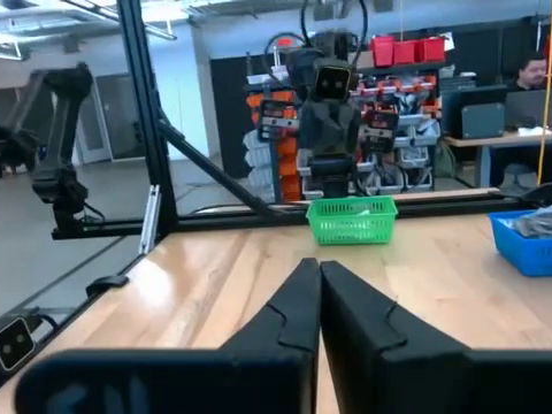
Could you estimate how far point (539, 314) is from the camera?
Options: 39 centimetres | 23 centimetres
39 centimetres
Does point (390, 171) fall at a range of less than 500 centimetres from the camera?
Options: Yes | No
Yes
distance point (466, 200) and point (327, 183)
Options: 13 centimetres | 28 centimetres | 60 centimetres | 6 centimetres
28 centimetres
closest to cam between point (466, 200) and point (301, 67)?
Options: point (466, 200) | point (301, 67)
point (301, 67)
i need the depth for point (327, 183)
Options: 75 centimetres | 129 centimetres | 223 centimetres
75 centimetres
